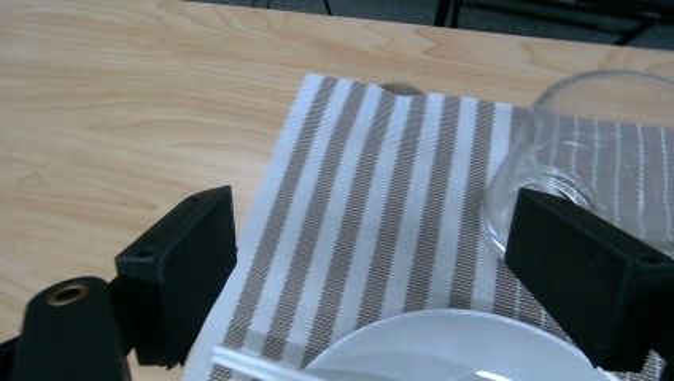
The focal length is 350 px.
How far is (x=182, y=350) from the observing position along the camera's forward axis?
7.1cm

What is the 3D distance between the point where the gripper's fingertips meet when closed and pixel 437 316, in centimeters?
8.9

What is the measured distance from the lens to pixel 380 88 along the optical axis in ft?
0.822

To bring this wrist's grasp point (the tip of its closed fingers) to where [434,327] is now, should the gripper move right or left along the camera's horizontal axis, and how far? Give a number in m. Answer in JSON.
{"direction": "right", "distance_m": 0.039}

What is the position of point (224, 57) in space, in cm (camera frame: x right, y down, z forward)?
(-9.0, -10.7, 27.8)

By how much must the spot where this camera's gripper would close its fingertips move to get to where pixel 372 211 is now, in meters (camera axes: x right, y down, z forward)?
(0.013, 0.007, 0.099)

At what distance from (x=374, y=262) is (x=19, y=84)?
0.329m

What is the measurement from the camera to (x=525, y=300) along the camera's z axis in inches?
7.20

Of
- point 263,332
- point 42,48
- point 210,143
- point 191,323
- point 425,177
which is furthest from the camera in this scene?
point 42,48

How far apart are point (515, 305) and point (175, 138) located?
0.243 metres

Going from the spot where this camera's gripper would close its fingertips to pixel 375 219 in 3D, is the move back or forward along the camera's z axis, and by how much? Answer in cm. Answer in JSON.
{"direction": "forward", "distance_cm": 9.7}

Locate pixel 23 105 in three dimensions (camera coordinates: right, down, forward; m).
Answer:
(-0.254, -0.069, 0.279)

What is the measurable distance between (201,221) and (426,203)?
0.158m

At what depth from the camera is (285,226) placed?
214 millimetres

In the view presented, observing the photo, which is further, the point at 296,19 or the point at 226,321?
the point at 296,19

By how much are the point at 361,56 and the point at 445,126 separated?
0.087m

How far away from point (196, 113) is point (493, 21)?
1037mm

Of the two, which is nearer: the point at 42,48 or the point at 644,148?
the point at 644,148

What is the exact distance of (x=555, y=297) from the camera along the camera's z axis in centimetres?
7.9

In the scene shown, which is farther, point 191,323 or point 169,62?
point 169,62

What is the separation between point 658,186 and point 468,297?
13.1 centimetres

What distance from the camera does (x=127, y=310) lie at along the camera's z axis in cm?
6.5

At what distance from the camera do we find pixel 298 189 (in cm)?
22.3

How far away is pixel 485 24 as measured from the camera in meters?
1.006

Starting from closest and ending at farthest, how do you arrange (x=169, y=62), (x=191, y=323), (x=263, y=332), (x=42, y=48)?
1. (x=191, y=323)
2. (x=263, y=332)
3. (x=169, y=62)
4. (x=42, y=48)

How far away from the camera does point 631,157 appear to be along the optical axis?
0.206 m

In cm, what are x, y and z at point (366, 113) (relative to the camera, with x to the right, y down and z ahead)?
(2.1, -5.4, 24.2)
